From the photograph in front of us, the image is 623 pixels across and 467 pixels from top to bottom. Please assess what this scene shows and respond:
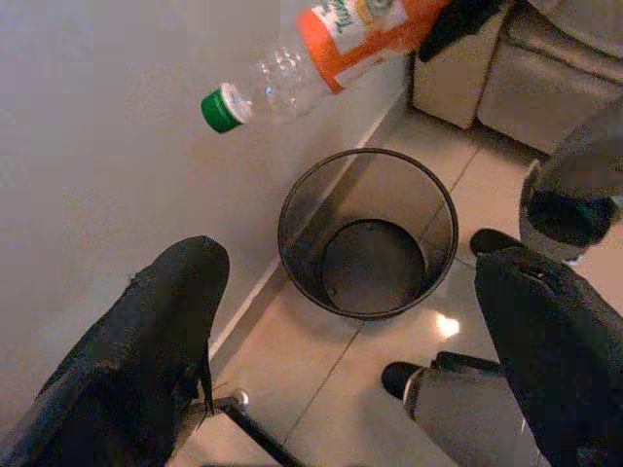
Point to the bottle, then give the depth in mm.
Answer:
(326, 44), 234 mm

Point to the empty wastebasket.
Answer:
(293, 255)

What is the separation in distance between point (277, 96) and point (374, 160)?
467 millimetres

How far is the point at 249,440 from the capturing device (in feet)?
2.18

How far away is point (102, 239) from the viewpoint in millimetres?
364

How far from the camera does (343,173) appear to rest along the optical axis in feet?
2.39

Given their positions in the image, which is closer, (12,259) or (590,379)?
(590,379)

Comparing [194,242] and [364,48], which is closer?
[194,242]

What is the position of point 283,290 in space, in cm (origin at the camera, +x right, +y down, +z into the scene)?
(-6.0, 10.8, 76.8)

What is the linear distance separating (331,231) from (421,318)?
0.773 feet

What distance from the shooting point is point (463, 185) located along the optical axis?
780 mm

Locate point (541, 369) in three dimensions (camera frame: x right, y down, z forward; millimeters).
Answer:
(43, 25, 74)

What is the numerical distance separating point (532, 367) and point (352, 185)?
2.321 feet

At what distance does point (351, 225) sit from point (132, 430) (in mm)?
724

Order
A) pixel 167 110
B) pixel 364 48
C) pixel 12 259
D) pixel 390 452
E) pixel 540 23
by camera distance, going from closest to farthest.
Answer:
pixel 364 48, pixel 12 259, pixel 167 110, pixel 540 23, pixel 390 452

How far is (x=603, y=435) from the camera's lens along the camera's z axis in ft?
0.20

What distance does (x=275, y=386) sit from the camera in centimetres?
72.7

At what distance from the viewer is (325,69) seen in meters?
0.24

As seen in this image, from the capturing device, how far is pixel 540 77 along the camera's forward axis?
630mm
